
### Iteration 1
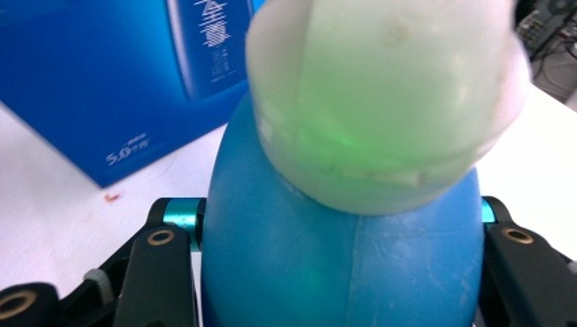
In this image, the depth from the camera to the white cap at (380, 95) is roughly 0.065 meters.
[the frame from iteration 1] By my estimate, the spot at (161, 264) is 0.065 meters from the camera.

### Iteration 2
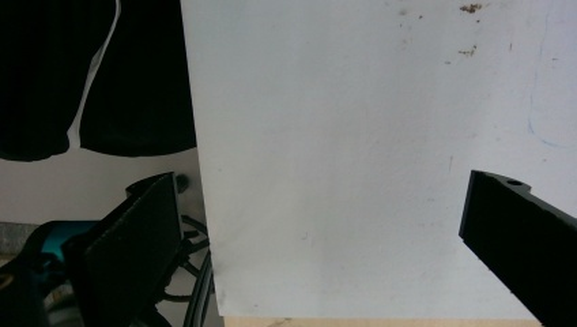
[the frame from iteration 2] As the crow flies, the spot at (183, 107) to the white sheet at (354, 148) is 0.225 meters.

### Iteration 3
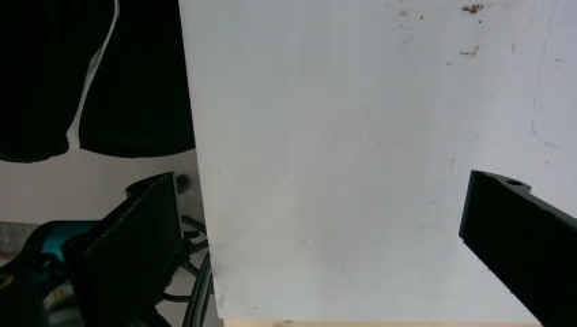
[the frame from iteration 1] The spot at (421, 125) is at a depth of 0.064 meters.
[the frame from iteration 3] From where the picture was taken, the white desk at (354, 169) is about 0.276 meters away.
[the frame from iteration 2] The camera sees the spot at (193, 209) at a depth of 1.043 meters.
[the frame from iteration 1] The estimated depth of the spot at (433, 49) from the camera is 0.069 meters.
